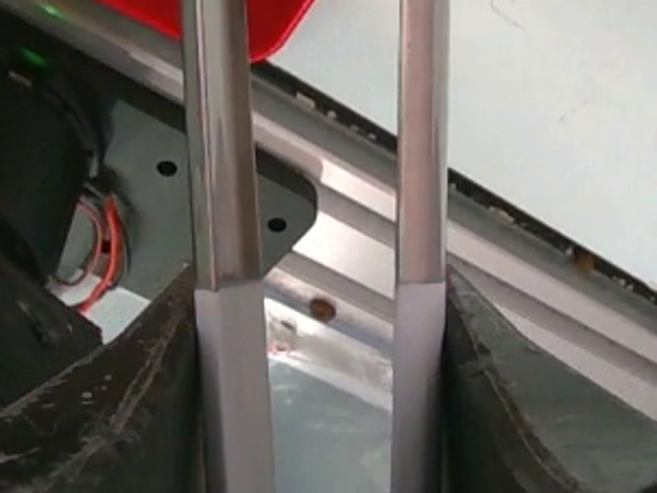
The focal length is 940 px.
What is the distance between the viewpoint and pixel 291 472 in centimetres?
40.9

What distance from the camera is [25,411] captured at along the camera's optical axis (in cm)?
9.0

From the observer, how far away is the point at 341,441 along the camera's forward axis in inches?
15.51

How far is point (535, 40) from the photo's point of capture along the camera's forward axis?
269 millimetres

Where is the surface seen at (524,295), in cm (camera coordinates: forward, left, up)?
(34.1, -7.0, -1.7)

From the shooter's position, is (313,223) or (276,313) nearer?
(313,223)

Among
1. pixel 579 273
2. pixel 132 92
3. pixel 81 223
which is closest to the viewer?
pixel 132 92

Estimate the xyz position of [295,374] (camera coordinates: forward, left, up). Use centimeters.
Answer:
(36.5, 1.3, -4.8)

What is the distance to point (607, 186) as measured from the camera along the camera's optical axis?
0.307 metres

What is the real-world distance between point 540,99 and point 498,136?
18 millimetres

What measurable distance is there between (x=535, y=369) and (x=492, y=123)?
0.201m

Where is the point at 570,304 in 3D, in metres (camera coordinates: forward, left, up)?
(0.343, -0.087, -0.020)

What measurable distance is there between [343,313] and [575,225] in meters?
0.087

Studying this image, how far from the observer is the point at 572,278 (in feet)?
1.103

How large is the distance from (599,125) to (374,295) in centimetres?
10.0

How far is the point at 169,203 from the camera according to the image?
0.985 ft

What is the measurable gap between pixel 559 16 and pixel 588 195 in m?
0.069

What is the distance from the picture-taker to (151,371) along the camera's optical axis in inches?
3.83

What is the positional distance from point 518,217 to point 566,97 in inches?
1.99

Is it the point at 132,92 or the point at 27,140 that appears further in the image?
the point at 132,92

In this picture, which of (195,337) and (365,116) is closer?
(195,337)

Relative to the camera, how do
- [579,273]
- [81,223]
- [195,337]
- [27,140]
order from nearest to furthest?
[195,337], [27,140], [81,223], [579,273]

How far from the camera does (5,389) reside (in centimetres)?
17.8
